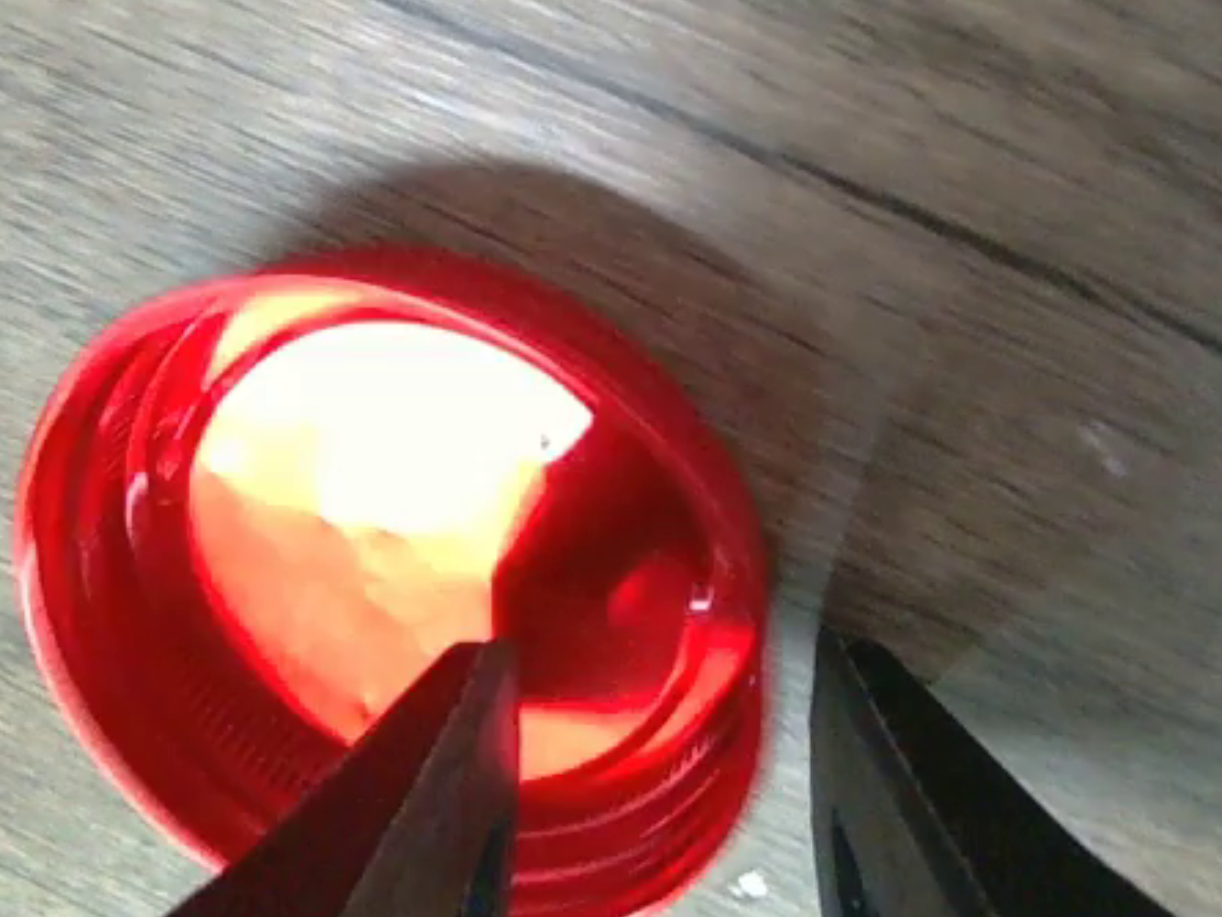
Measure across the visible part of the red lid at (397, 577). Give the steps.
Actual span ≈ 6.8 cm
Endpoints: (26, 469), (761, 683)
Apparent span = √((761 - 26)² + (683 - 469)²) = 766 px
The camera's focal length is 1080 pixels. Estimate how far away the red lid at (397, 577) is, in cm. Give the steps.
Depth = focal length × actual span / apparent span = 1080 × 6.8 / 766 = 9.6 cm
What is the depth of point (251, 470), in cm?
9.9
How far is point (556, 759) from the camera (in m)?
0.104
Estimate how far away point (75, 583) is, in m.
0.100
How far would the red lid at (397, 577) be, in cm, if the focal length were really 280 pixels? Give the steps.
Depth = focal length × actual span / apparent span = 280 × 6.8 / 766 = 2.5 cm
